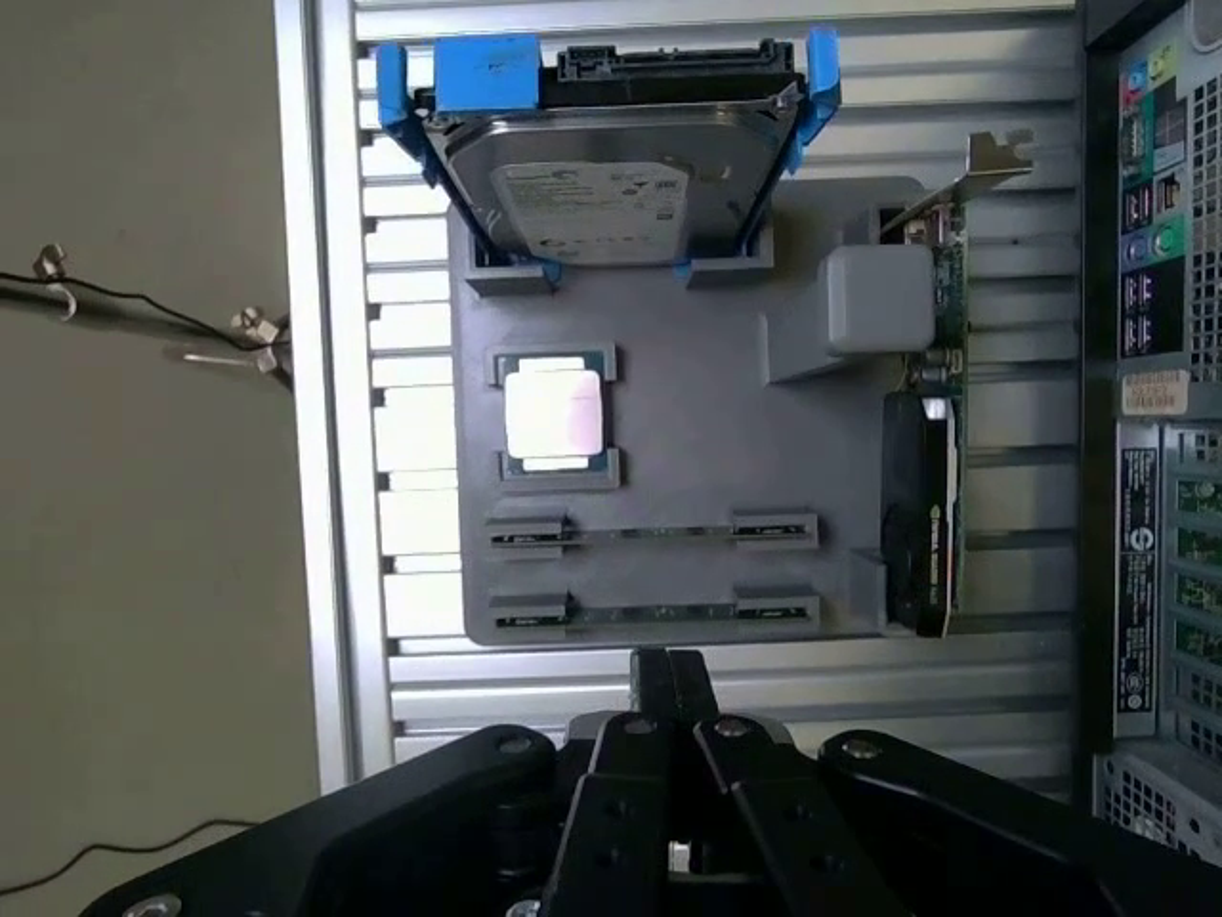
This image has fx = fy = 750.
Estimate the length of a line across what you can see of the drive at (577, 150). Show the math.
Actual span: about 11.1 cm
Edge pixels: (410, 153), (804, 146)
Span in the image = sqrt((804 - 410)^2 + (153 - 146)^2) = 394 px
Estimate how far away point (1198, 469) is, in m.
0.309
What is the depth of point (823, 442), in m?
0.343
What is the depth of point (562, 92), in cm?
19.2
